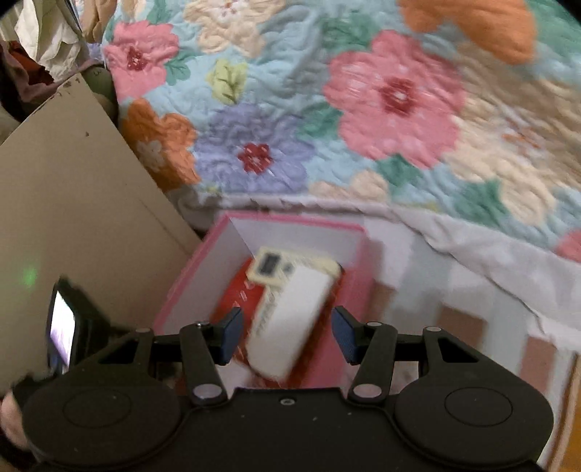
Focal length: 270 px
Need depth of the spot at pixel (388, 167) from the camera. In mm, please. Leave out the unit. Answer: 291
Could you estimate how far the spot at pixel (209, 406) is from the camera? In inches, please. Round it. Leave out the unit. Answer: 2
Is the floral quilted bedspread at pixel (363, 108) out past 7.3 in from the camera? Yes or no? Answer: yes
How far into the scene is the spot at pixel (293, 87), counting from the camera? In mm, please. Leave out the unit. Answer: 270
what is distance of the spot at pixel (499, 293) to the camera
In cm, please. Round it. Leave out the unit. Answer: 28
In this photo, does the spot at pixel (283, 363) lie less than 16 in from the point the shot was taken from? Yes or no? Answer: yes
